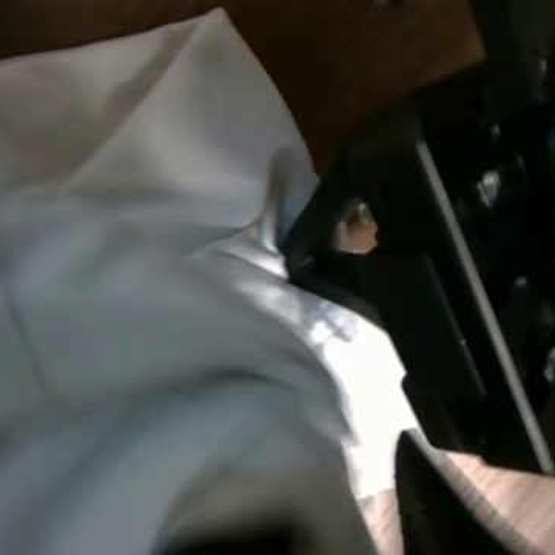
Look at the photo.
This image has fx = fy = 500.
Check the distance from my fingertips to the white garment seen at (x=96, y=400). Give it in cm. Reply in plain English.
Straight-line range from the fingertips to the white garment: 9.5 cm.

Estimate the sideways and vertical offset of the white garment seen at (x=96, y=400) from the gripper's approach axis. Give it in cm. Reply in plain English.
The in-plane displacement from the gripper axis to the white garment seen at (x=96, y=400) amounts to 7.5 cm left and 2.9 cm down.

